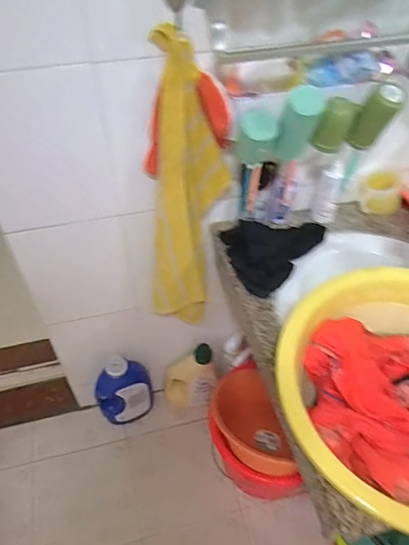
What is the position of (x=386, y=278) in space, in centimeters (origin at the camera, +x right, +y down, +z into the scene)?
(30.3, 1.0, 72.6)

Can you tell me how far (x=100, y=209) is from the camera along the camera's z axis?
99.1 centimetres

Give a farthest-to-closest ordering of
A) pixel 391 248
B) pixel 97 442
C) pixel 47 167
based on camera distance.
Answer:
pixel 97 442
pixel 391 248
pixel 47 167

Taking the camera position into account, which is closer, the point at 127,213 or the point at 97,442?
the point at 127,213

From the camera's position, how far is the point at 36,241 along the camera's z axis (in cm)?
101.8

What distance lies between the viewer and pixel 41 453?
145.6cm

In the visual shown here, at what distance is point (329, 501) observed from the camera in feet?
2.10

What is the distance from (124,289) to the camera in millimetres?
1227

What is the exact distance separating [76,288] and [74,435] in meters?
0.59

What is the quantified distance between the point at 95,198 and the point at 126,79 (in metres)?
0.28

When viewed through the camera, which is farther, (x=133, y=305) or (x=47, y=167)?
(x=133, y=305)

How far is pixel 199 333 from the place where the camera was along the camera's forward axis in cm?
139.0

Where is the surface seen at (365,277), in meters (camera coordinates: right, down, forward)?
(0.267, 0.008, 0.723)

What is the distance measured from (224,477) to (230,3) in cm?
125.7

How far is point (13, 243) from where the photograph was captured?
994mm

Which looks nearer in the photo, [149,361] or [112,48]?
[112,48]

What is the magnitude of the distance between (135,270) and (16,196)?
1.170 feet

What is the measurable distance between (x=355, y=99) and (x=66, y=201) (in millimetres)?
624

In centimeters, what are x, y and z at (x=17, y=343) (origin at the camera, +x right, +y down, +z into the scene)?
(-75.5, 28.5, 176.1)

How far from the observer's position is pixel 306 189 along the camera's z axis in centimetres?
106.3

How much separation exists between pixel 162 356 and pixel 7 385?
0.59m

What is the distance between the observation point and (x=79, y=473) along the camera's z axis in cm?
141.2

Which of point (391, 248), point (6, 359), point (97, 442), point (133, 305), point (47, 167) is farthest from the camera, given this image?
point (6, 359)
